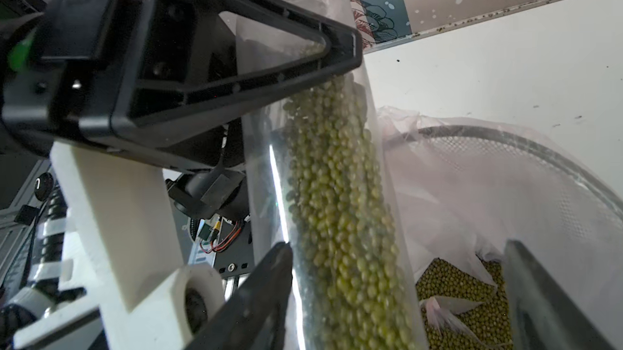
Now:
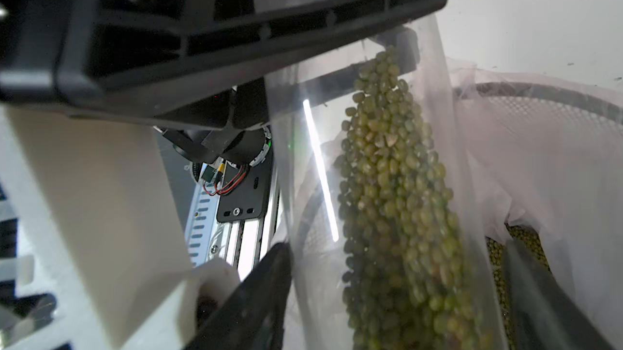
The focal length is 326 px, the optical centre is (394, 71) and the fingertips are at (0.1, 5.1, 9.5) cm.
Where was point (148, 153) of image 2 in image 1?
[159, 188]
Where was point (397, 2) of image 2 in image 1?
[326, 64]
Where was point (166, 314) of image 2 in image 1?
[164, 288]
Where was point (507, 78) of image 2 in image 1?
[445, 122]
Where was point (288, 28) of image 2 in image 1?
[252, 85]
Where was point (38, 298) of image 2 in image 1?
[74, 291]
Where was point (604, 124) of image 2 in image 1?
[518, 154]
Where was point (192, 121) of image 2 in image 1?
[192, 158]
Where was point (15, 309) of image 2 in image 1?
[56, 300]
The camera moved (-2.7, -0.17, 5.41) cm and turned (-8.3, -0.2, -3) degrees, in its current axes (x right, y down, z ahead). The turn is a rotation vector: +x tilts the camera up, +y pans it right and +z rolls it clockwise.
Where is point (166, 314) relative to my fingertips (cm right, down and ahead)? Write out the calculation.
Match in image 1: (164, 288)
Lens distortion: small
Corrected for the turn = (164, 288) rotated by (8.3, 0.2, 3) degrees = (174, 214)
Shift in y = 214 - 314 = -100 px
Pixels from centre = 214 - 71 = 143 px
Depth = (focal length × move down - pixels from centre × move ahead) / shift = (326 × (-0.17) - 143 × 5.41) / (-100) = (-55.42 - 773.63) / (-100) = -829.05 / (-100) = 8.3 cm
Right of the camera ≈ -5.8 cm
Down from the camera ≈ 5.8 cm
Offset = (right, down, depth) - fingertips = (-5.8, 5.8, 8.3) - (0.1, 5.1, 9.5) = (-5.9, 0.7, -1.2) cm
Would the fingertips close on that exact spot? no
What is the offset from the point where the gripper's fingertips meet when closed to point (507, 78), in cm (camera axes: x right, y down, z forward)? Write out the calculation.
Match in image 1: (445, 122)
Lens distortion: small
Corrected for the turn = (445, 122) rotated by (8.3, 0.2, 3) degrees = (444, 77)
Shift in x = 444 - 507 = -63 px
Pixels from centre = 444 - 394 = 50 px
Depth = (focal length × move right - pixels from centre × move ahead) / shift = (326 × (-2.7) - 50 × 5.41) / (-63) = (-880.2 - 270.5) / (-63) = -1150.7 / (-63) = 18.3 cm
Right of the camera = (x - centre x) × depth / focal length = (507 - 394) × 18.3 / 326 = 6.3 cm
Down from the camera = (y - centre y) × depth / focal length = (78 - 71) × 18.3 / 326 = 0.4 cm
Offset = (right, down, depth) - fingertips = (6.3, 0.4, 18.3) - (0.1, 5.1, 9.5) = (6.2, -4.7, 8.8) cm
Would the fingertips close on that exact spot? no
